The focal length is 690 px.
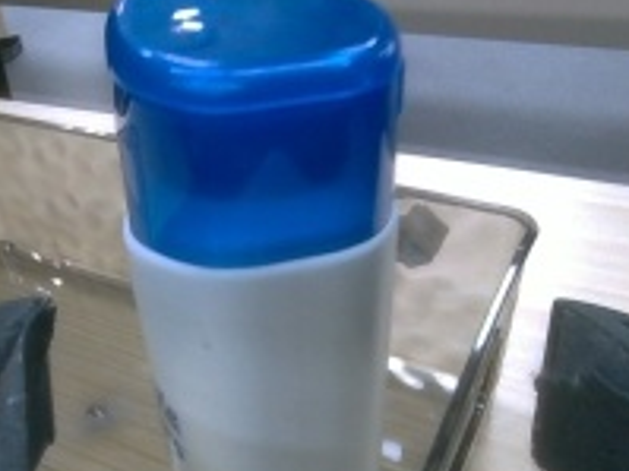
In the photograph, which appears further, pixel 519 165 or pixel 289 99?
pixel 519 165

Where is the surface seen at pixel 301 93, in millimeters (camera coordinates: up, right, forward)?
(14, -1, 68)

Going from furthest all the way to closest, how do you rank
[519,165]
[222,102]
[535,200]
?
[519,165], [535,200], [222,102]

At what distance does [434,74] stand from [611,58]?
557 mm

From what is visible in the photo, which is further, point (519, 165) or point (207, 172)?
point (519, 165)

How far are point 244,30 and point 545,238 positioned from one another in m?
0.298

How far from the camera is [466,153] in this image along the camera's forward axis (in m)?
1.840

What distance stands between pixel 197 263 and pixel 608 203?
0.340m

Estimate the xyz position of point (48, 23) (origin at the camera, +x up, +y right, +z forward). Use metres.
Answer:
(0.883, -1.109, 2.817)

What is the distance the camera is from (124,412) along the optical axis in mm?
252

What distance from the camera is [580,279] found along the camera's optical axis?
0.321 metres

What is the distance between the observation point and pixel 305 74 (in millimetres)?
68

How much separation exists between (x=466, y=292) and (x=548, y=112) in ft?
6.253

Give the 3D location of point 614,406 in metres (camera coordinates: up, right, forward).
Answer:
(-0.021, 0.036, 0.086)

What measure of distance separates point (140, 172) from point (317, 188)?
0.020 metres

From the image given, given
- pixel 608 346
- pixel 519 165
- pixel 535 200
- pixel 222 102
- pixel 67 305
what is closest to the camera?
pixel 222 102

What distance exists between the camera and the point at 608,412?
0.285ft

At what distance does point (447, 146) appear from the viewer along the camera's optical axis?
1864 mm

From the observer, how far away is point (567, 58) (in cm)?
234.3

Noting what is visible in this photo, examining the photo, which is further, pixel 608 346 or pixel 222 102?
pixel 608 346

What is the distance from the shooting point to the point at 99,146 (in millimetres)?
289

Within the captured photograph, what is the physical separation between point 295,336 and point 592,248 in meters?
0.293

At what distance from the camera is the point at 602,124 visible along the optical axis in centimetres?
195.9
